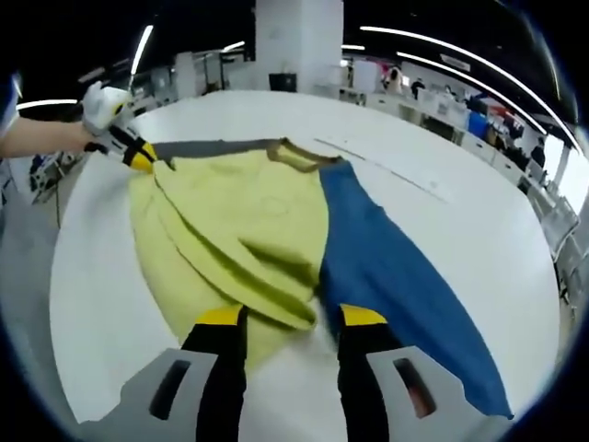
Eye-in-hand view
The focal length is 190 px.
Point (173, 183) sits 22.0 centimeters from the camera.
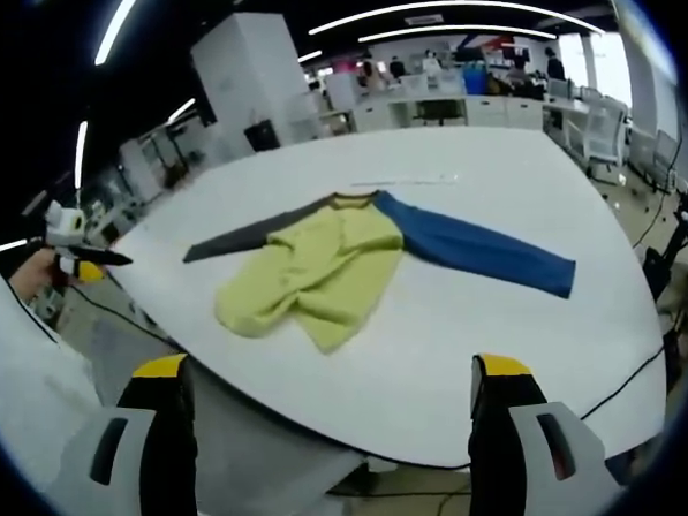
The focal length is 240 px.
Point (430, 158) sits 69.6 centimeters from the camera.
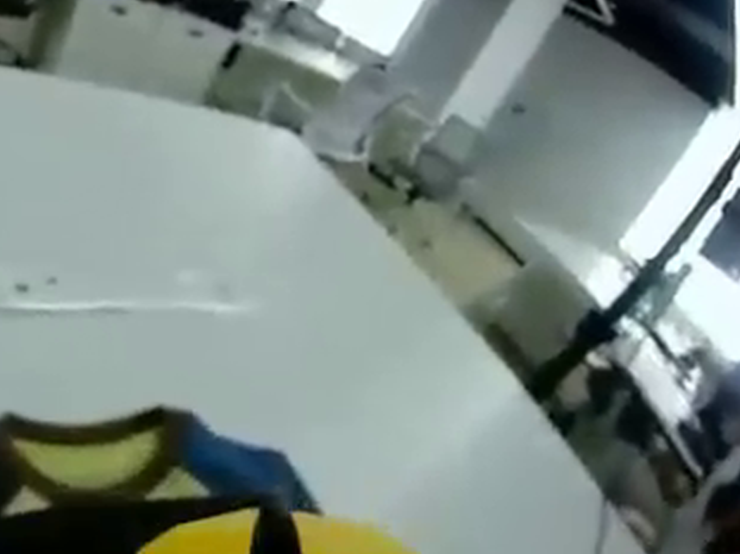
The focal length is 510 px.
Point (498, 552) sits 47.0 centimeters from the camera.
